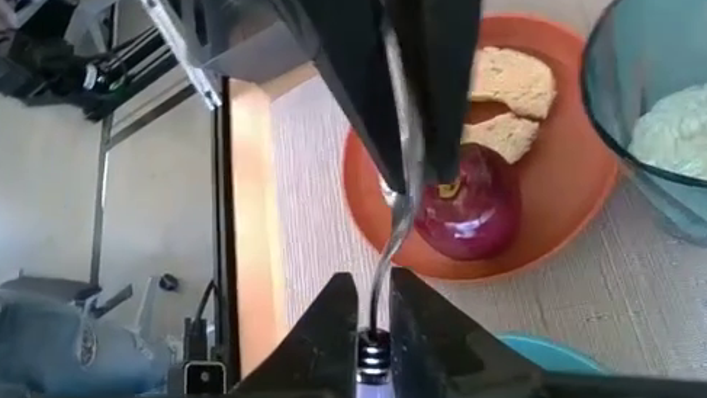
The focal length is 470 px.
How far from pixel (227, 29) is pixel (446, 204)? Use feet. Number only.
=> 1.2
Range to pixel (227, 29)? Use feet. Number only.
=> 1.7
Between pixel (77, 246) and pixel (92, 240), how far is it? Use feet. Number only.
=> 0.4
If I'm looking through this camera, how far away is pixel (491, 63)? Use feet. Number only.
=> 1.1
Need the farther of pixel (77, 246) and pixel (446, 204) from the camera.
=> pixel (77, 246)
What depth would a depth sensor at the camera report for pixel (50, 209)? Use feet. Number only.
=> 8.1
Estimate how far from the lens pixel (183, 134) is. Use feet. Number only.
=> 6.9
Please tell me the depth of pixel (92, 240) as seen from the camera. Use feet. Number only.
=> 7.2
